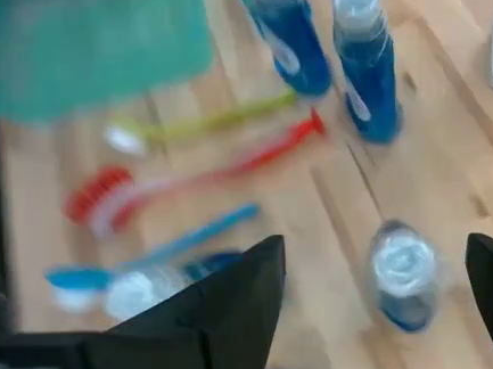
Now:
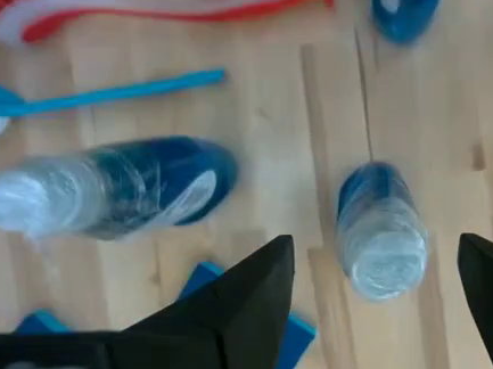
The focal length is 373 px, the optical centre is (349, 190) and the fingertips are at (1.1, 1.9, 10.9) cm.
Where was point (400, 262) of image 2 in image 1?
[408, 252]
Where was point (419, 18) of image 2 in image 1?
[390, 118]
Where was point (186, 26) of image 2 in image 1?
[220, 184]
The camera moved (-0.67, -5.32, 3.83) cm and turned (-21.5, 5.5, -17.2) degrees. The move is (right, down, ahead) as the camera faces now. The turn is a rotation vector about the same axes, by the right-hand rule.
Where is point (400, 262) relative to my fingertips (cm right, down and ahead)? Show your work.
Same point in image 1: (408, 252)
Lens distortion: small
Without the rotation = (408, 252) rotated by (21.5, -5.5, 17.2) degrees = (372, 122)
Disparity in y = 122 - 262 = -140 px
Pixels from centre = 122 - 190 = -68 px
Depth = (focal length * move down - pixels from centre * move ahead) / disparity = (373 * (-5.32) - (-68) * 3.83) / (-140) = (-1984.36 - (-260.44)) / (-140) = -1723.92 / (-140) = 12.3 cm
Right of the camera = (x - centre x) * depth / focal length = (400 - 349) * 12.3 / 373 = 1.7 cm
Down from the camera = (y - centre y) * depth / focal length = (262 - 190) * 12.3 / 373 = 2.4 cm
From the fingertips = (right, down, depth) - fingertips = (1.7, 2.4, 12.3) - (1.1, 1.9, 10.9) = (0.6, 0.5, 1.4) cm
Between the fingers? maybe
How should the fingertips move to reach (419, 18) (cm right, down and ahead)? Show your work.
Same point in image 1: (390, 118)
Lens distortion: small
Without the rotation = (390, 118) rotated by (21.5, -5.5, 17.2) degrees = (403, -30)
Disparity in y = -30 - 18 = -48 px
Pixels from centre = -30 - 190 = -220 px
Depth = (focal length * move down - pixels from centre * move ahead) / disparity = (373 * (-5.32) - (-220) * 3.83) / (-48) = (-1984.36 - (-842.6)) / (-48) = -1141.76 / (-48) = 23.8 cm
Right of the camera = (x - centre x) * depth / focal length = (419 - 349) * 23.8 / 373 = 4.5 cm
Down from the camera = (y - centre y) * depth / focal length = (18 - 190) * 23.8 / 373 = -11.0 cm
From the fingertips = (right, down, depth) - fingertips = (4.5, -11.0, 23.8) - (1.1, 1.9, 10.9) = (3.4, -12.9, 12.9) cm
Between the fingers? no
